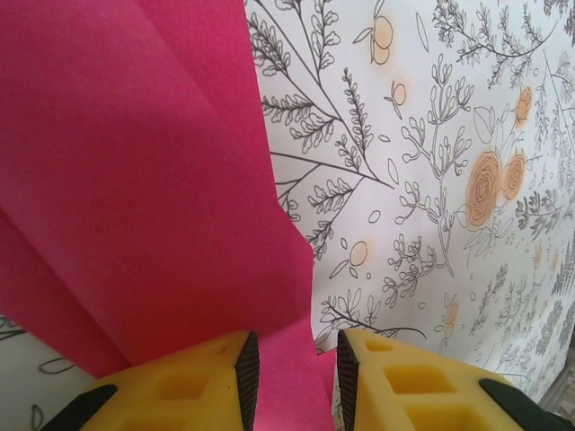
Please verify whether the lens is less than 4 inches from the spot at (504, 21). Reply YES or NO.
NO
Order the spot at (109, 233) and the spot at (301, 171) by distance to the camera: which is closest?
the spot at (109, 233)
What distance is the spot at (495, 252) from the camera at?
8.1 inches
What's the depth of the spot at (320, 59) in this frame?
3.6 inches
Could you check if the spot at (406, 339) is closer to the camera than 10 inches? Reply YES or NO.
YES
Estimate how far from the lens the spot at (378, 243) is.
4.9 inches
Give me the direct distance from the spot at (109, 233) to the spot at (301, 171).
2.0 inches
